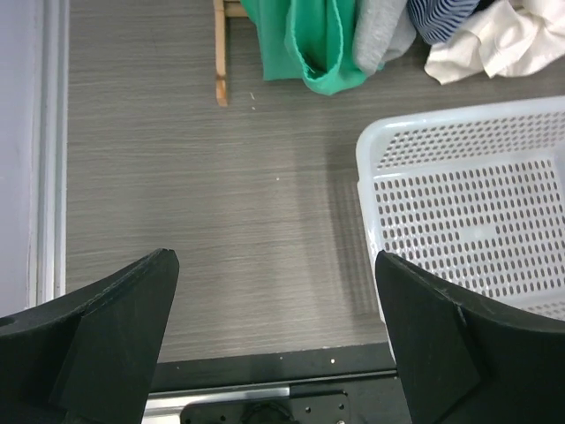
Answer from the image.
The horizontal direction the white basket @ (462,194) must move in the image to reach the green cloth @ (305,34) is left.
the green cloth @ (305,34) is the destination; in depth from the camera, the white basket @ (462,194) goes closer
Considering only the image's vertical axis, the way the green cloth @ (305,34) lies from the white basket @ (462,194) is up.
